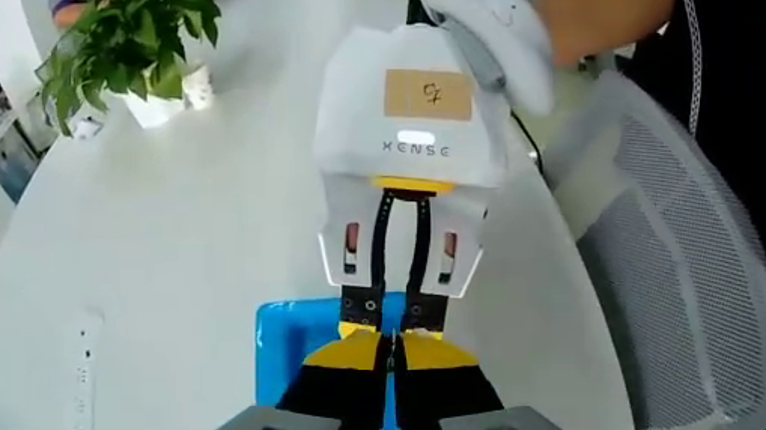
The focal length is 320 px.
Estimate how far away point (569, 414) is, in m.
0.19
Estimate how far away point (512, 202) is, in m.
0.34
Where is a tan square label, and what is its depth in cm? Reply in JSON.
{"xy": [417, 92], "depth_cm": 8.9}
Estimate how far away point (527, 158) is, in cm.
38.9
